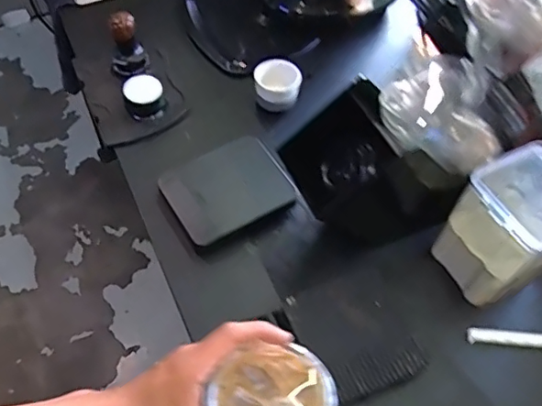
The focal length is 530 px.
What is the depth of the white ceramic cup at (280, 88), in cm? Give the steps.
Edge pixels: (277, 58), (277, 112)
True size ≈ 8.3 cm
Size in pixels = 112 − 58 = 54 px
Depth = focal length × true size / size in pixels = 530 × 8.3 / 54 = 81.5 cm
